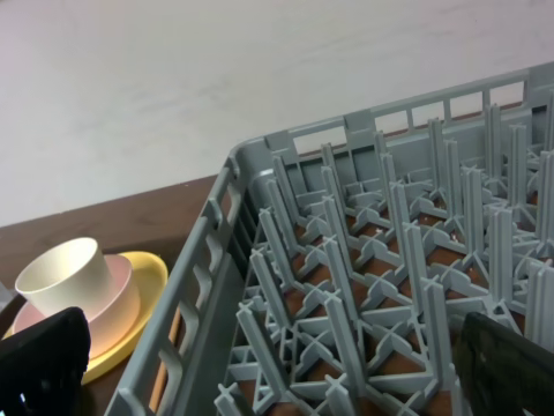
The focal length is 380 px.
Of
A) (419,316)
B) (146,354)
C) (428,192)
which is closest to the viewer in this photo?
(146,354)

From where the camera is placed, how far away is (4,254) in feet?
2.072

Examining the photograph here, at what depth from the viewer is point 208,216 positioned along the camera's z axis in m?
0.337

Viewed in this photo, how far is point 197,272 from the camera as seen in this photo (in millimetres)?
300

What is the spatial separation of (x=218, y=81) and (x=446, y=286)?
0.421m

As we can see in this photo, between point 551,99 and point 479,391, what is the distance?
37.0 cm

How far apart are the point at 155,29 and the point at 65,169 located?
1.020 ft

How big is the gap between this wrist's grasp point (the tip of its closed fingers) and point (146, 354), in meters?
0.149

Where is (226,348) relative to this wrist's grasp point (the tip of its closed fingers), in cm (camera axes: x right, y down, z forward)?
(-3.9, 7.9, 20.8)

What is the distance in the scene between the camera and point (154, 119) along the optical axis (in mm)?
597

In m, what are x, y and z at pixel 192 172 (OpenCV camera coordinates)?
(-0.146, -0.060, 0.638)

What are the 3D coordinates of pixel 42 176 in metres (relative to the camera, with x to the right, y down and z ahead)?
(-0.435, -0.059, 0.678)

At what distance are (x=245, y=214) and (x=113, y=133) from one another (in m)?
0.332

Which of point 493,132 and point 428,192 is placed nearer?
point 493,132

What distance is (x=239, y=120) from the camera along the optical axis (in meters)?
0.582

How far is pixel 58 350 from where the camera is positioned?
3.21 inches

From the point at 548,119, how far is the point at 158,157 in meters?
0.535

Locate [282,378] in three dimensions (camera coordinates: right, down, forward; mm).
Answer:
(3, 119, 261)

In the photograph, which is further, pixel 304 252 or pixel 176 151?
pixel 176 151

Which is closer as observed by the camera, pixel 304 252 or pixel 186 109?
pixel 304 252

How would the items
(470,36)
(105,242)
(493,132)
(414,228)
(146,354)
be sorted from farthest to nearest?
(105,242) > (470,36) > (493,132) > (414,228) > (146,354)

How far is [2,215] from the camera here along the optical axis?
73.7cm

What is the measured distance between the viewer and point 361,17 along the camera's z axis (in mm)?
490

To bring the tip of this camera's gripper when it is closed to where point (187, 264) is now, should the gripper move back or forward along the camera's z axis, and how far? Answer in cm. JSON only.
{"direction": "forward", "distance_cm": 18.9}

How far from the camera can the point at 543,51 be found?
19.09 inches

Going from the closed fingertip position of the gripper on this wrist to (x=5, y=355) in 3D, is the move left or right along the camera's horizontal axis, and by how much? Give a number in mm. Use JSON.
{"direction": "left", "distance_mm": 47}

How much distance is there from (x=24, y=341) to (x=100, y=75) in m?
0.592
